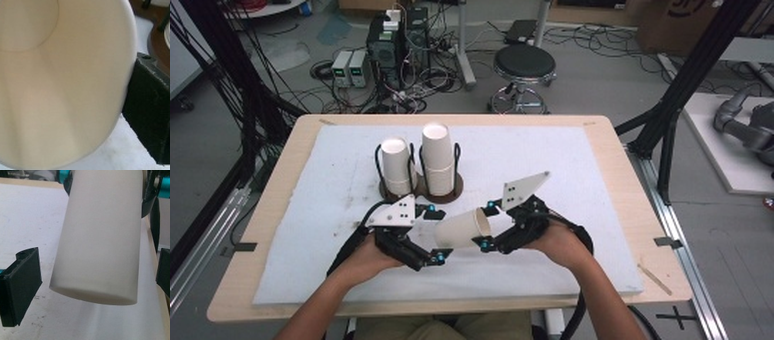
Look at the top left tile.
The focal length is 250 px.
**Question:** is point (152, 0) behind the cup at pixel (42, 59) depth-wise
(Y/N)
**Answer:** Y

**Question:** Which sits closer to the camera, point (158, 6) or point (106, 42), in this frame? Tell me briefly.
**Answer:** Should be point (106, 42).

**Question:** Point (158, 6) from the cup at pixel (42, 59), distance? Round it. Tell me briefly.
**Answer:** Around 8 inches.

